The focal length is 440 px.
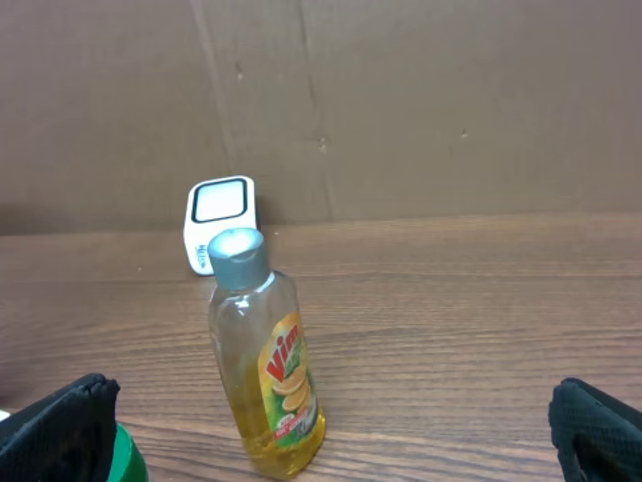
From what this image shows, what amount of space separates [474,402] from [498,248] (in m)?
0.24

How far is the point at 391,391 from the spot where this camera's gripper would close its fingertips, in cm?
25.9

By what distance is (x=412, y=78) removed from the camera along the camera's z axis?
1.774 feet

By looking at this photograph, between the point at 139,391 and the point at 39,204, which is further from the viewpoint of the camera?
the point at 39,204

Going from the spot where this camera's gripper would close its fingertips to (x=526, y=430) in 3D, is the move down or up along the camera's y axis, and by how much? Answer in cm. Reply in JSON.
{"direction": "down", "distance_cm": 9.3}

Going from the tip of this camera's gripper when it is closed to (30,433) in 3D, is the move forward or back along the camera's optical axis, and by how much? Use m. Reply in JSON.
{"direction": "back", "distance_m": 0.023}

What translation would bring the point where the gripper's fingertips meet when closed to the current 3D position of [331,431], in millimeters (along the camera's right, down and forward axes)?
(3, 103, 217)

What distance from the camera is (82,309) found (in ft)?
1.73

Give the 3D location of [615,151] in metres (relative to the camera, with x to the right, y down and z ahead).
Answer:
(0.367, -0.111, 0.516)

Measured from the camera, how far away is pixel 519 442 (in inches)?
10.88

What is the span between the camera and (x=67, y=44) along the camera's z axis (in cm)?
64.5

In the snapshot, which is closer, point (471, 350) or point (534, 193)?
point (471, 350)

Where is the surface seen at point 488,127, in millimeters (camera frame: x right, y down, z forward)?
(216, -145, 543)

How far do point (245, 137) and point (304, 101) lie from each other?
4.19 inches

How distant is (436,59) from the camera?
20.62 inches

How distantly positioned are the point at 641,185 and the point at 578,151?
92 mm

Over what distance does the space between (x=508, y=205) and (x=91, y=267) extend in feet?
1.96

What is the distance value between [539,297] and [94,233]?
2.314ft

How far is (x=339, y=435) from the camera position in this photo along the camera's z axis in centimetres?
30.7

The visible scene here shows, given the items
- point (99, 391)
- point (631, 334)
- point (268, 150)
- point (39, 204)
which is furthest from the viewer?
point (39, 204)

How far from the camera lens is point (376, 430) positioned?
12.04 inches

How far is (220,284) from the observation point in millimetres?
242

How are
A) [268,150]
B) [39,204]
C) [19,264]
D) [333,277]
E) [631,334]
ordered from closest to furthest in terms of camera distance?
[631,334] → [333,277] → [268,150] → [19,264] → [39,204]

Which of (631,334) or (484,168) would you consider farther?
(484,168)

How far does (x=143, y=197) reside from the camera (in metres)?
0.74

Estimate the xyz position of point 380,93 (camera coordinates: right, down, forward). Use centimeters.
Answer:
(7.8, -19.3, 56.0)

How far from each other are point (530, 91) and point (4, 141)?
2.723 ft
